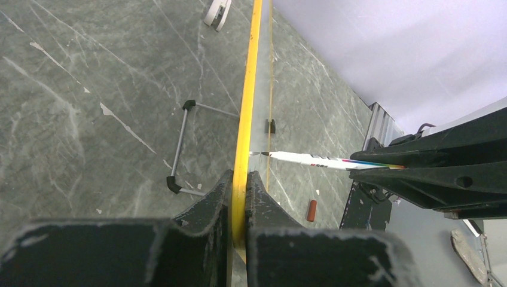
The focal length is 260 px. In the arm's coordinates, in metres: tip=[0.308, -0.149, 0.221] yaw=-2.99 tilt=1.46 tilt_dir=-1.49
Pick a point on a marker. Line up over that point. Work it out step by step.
Marker: at (303, 158)
Going straight down, the gripper lands at: (153, 240)
Offset right in the image ≈ 0.076 m
Offset up in the image ≈ 0.046 m
Image right, in the arm's axes = (cos(yaw), sin(yaw)) = (cos(-2.99), sin(-2.99)) = (-0.989, -0.151)
Image up, in the arm's axes = (-sin(yaw), cos(yaw)) = (0.151, -0.989)
Move = offset right * image right + offset up * image up = 0.076 * (-0.989, -0.151) + 0.046 * (0.151, -0.989) = (-0.068, -0.057) m
Target = tip + move = (0.308, -0.149) + (-0.068, -0.057) = (0.240, -0.206) m
Distance to move = sqrt((-0.068)^2 + (-0.057)^2) = 0.089 m
Lined up before moving (within 0.02 m)? 0.089 >= 0.02, so no
